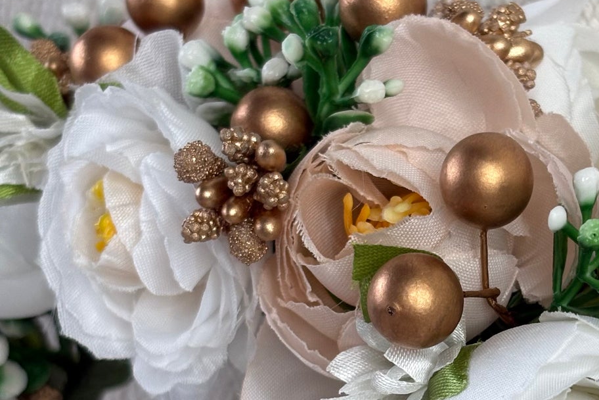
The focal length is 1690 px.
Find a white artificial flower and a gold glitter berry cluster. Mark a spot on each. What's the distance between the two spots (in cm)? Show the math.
White artificial flower: pixel (138, 235), depth ≈ 21.8 cm
Gold glitter berry cluster: pixel (236, 193), depth ≈ 20.7 cm
Offset across the image ≈ 1.5 cm
Depth offset = 21.8 - 20.7 = 1.1 cm
Total distance = sqrt(offset across the image^2 + depth offset^2) = sqrt(1.5^2 + 1.1^2) = 1.9 cm
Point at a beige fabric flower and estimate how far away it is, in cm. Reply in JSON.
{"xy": [405, 168], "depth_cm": 20.1}
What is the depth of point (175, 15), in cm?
23.9
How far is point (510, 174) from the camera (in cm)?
19.6
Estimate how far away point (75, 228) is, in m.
0.222
